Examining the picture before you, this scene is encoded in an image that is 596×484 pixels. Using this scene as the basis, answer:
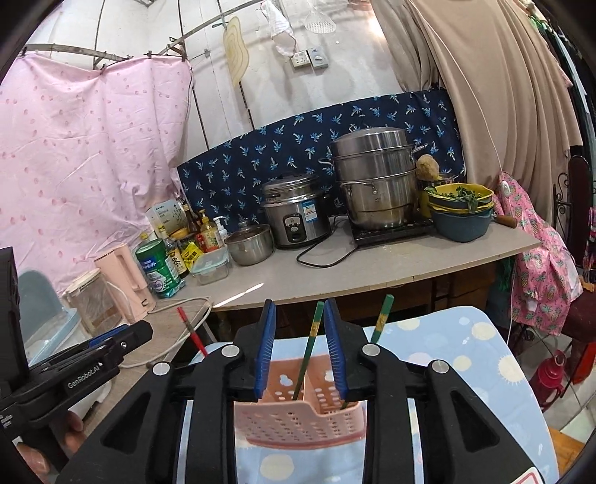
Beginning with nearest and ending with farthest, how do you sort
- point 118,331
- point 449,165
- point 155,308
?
1. point 118,331
2. point 155,308
3. point 449,165

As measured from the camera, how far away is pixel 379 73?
0.879m

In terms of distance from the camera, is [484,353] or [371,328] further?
[371,328]

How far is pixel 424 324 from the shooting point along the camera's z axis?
402mm

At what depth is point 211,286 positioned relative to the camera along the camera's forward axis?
77.8cm

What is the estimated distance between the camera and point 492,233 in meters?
0.570

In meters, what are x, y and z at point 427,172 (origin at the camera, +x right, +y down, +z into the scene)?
(0.474, -0.288, 0.729)

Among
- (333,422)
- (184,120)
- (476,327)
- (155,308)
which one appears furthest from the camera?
(184,120)

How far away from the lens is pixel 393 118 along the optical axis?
0.871 m

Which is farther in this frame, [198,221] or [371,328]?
[198,221]

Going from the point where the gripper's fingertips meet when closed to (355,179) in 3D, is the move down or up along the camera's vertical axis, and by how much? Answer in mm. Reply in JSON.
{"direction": "up", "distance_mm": 259}

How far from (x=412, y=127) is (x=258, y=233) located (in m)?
0.841

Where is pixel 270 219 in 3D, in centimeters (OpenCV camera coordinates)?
(-11.1, -11.7, 88.0)

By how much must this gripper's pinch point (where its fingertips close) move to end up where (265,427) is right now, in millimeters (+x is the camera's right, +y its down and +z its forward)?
(-44, 186, 96)

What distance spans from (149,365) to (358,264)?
2.016 ft

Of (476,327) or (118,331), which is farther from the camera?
(476,327)

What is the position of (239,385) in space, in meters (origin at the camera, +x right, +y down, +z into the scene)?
(-0.020, 0.044, 0.064)

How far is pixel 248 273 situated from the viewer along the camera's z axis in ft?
2.620

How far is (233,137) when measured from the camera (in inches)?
43.35

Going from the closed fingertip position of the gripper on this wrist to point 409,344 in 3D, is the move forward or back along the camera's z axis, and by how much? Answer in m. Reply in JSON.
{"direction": "forward", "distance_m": 0.243}

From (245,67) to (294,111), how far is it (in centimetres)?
36.8

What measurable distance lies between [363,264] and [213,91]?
119.4 centimetres

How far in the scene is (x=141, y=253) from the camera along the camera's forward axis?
692 millimetres

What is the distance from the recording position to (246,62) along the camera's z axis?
2.294 ft

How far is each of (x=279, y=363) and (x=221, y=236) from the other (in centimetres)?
91.0

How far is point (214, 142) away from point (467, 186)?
1231 mm

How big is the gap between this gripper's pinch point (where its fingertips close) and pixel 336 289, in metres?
0.456
